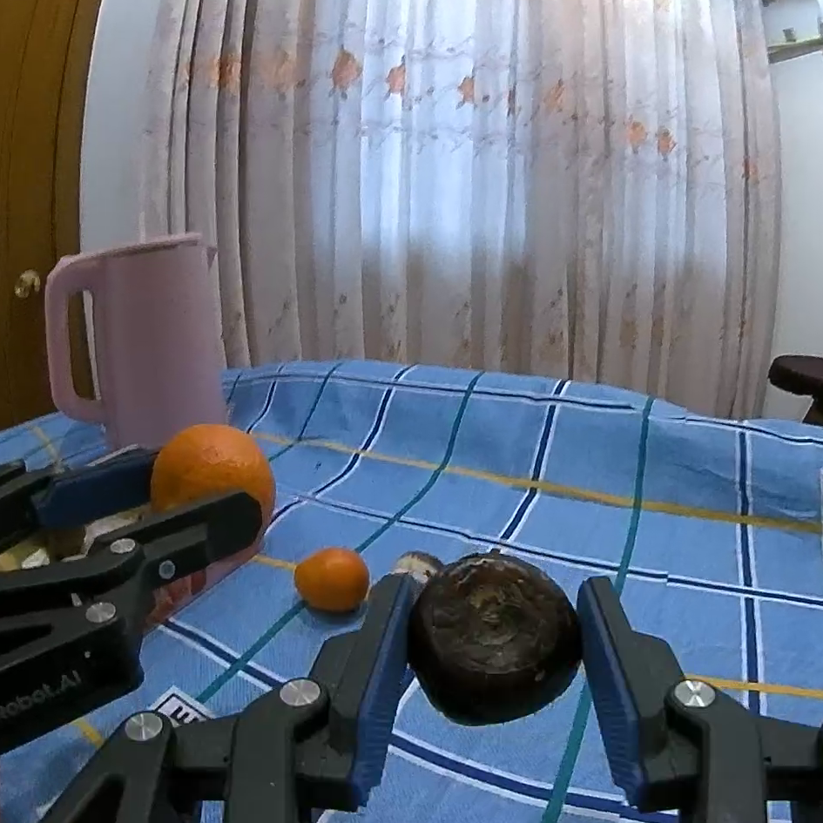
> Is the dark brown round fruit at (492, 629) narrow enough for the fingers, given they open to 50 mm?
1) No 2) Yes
2)
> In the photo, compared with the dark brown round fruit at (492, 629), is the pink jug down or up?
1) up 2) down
1)
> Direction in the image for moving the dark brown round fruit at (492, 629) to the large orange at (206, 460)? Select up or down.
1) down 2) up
2)
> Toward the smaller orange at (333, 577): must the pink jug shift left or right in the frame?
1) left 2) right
2)
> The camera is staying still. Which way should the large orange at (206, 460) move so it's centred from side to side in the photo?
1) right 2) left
1)
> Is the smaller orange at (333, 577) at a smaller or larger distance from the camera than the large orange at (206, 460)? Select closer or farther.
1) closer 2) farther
2)
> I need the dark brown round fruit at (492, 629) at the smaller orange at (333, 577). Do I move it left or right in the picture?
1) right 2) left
2)
